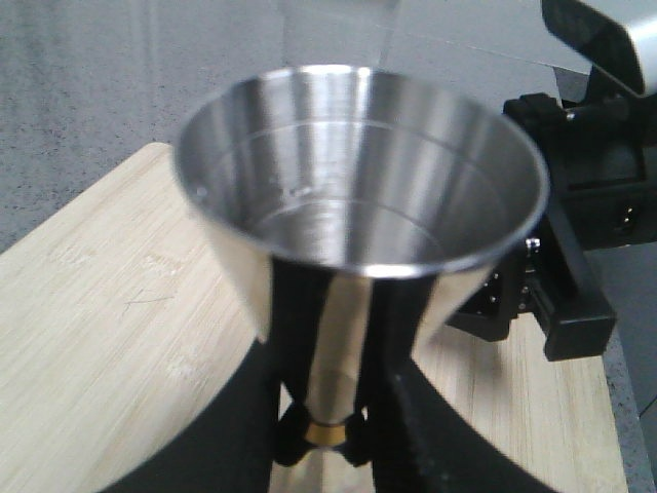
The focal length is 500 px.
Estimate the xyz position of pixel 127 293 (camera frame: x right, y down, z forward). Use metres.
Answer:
(-0.088, 0.029, 0.222)

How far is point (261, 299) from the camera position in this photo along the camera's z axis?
74mm

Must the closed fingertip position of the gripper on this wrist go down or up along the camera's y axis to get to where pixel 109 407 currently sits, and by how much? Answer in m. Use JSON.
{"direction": "down", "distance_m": 0.031}

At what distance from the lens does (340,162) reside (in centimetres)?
11.3

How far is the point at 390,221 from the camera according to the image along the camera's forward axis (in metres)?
0.117

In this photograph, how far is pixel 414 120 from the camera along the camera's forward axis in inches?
4.13

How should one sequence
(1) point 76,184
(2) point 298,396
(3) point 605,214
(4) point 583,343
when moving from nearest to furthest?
(2) point 298,396 < (4) point 583,343 < (3) point 605,214 < (1) point 76,184

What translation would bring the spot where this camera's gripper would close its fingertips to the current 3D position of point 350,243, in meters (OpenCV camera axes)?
(0.006, -0.029, 0.004)

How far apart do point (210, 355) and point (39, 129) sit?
0.797ft

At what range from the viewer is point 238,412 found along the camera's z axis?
3.10 inches

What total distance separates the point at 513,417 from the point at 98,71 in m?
0.418

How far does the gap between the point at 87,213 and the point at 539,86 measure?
524mm

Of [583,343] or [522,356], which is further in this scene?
[522,356]

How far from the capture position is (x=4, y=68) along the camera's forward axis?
41.8 centimetres

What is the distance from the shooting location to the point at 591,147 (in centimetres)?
19.4

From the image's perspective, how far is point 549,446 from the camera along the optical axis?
194 millimetres

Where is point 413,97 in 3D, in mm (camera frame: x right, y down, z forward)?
(17, -26, 103)

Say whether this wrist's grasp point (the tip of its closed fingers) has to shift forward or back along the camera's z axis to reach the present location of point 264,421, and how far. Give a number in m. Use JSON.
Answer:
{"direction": "back", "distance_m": 0.036}

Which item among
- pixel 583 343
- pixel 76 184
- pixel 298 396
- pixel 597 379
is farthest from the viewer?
pixel 76 184

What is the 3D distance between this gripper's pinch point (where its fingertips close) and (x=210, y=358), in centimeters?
9.9

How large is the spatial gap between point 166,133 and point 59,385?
23.1 centimetres

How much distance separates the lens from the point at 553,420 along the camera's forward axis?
20.4cm

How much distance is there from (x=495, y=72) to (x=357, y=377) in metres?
0.604

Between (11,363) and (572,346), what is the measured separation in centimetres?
19.5

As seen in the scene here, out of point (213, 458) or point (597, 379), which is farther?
point (597, 379)

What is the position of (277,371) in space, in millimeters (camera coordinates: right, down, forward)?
(-9, 26, 91)

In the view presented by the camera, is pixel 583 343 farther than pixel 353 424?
Yes
